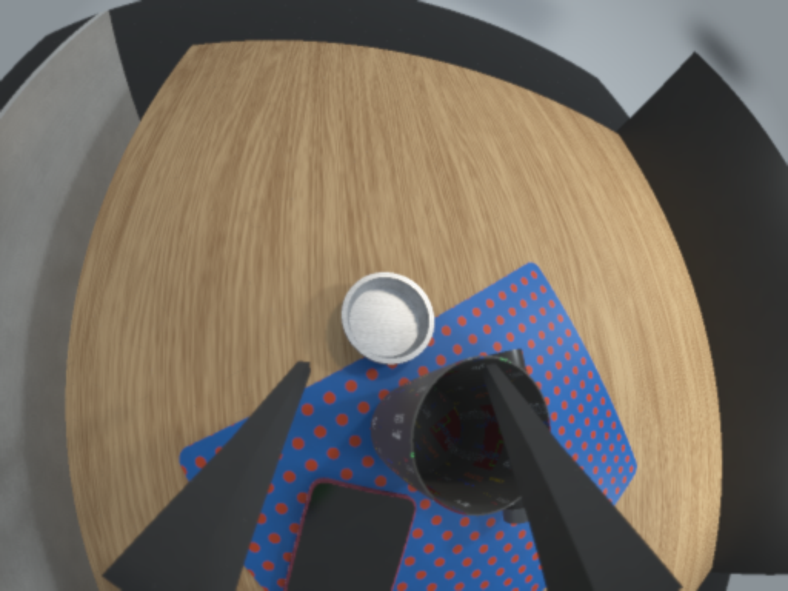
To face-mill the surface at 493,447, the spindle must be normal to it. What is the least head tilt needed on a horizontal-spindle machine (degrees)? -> 2
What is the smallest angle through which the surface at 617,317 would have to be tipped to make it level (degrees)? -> 0
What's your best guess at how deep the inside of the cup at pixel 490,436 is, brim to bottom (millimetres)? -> 95
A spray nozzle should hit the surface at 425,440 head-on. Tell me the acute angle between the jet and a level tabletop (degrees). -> 90
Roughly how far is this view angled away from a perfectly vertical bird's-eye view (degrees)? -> 26
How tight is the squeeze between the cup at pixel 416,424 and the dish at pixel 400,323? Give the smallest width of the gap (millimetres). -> 15
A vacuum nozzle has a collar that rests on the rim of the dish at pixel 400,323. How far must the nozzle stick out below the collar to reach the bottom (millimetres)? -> 13
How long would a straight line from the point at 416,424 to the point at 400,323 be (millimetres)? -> 77
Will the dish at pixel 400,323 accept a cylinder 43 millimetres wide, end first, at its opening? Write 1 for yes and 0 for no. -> 1
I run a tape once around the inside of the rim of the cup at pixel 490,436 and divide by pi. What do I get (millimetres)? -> 75
